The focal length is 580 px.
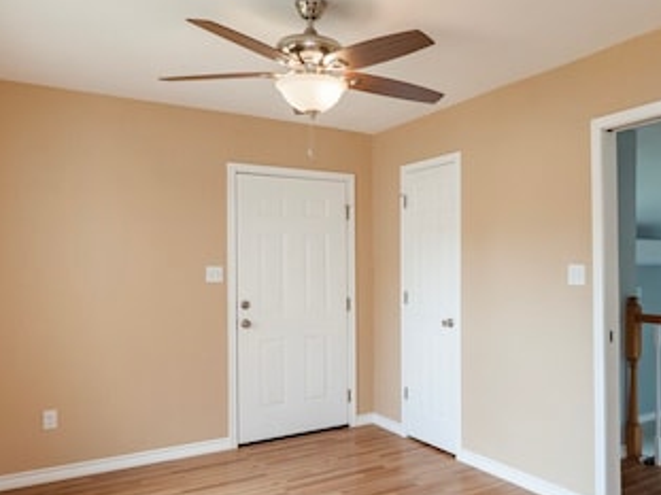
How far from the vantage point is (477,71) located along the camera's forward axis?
3.32m

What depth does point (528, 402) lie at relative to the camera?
3324mm

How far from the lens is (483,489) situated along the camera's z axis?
11.0ft

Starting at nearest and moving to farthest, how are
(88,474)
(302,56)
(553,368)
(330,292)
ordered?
(302,56) → (553,368) → (88,474) → (330,292)

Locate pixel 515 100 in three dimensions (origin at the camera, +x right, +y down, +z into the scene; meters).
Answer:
(1.16, -0.91, 3.47)

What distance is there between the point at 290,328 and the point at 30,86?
2.30 m

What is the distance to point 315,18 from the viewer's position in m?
2.58

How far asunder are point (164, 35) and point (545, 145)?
2.08 m

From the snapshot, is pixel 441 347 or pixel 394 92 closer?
pixel 394 92

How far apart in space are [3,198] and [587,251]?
3.49m

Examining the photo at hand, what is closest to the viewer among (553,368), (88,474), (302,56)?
(302,56)

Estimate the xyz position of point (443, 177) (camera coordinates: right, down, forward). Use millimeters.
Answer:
(838, -503, 4125)

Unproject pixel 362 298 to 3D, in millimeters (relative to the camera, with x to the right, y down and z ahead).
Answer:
(306, 434, 4897)

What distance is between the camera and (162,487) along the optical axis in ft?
12.3

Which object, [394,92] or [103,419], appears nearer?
[394,92]

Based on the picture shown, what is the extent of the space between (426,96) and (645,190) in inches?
140

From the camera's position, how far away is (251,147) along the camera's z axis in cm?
455

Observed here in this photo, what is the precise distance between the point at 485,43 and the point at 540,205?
973 millimetres

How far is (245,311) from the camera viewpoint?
452cm

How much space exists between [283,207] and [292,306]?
0.78m

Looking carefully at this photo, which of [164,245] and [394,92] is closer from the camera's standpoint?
[394,92]

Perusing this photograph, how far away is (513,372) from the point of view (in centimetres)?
345

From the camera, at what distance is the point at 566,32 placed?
2.71 m
